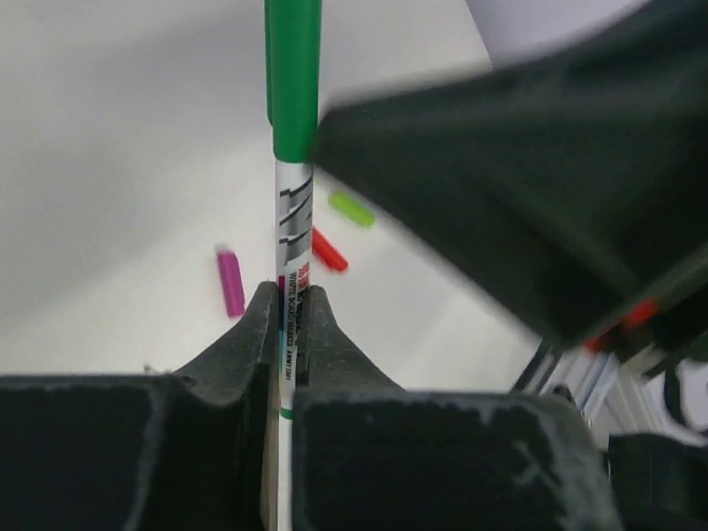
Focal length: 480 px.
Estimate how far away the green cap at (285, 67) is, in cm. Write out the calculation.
Actual size ≈ 1.1 cm
Endpoints: (267, 67), (318, 67)
Size in pixels = 318 - 267 = 51 px
Distance from the camera = focal length × actual size / size in pixels = 480 × 1.1 / 51 = 10.4 cm
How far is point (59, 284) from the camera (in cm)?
24.7
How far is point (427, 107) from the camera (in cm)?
10.8
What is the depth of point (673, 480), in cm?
36.3
